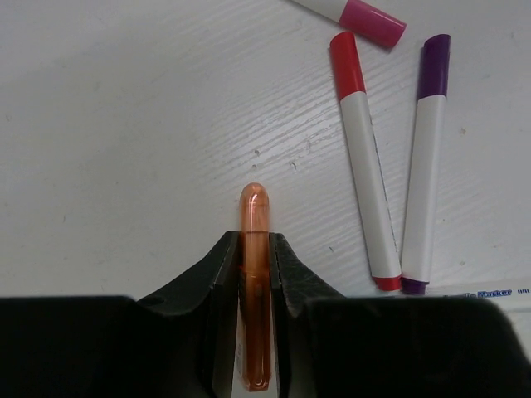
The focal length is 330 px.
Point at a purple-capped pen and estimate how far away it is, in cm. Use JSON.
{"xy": [417, 249], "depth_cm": 15.2}
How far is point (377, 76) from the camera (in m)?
0.16
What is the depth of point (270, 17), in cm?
16.2
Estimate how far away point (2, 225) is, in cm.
15.7
